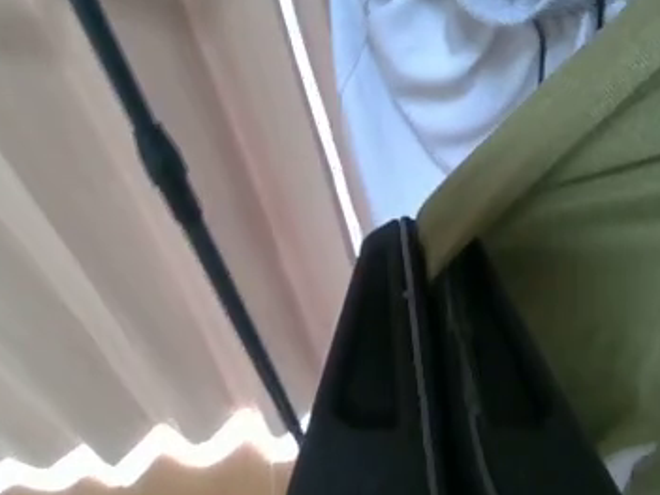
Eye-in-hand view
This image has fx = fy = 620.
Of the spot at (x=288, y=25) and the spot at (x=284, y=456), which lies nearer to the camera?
The spot at (x=288, y=25).
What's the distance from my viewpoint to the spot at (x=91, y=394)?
42.0 inches.
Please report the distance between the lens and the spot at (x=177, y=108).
27.5 inches.
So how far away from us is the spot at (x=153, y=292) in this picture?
35.4 inches.
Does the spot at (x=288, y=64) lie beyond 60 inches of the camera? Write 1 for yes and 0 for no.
0
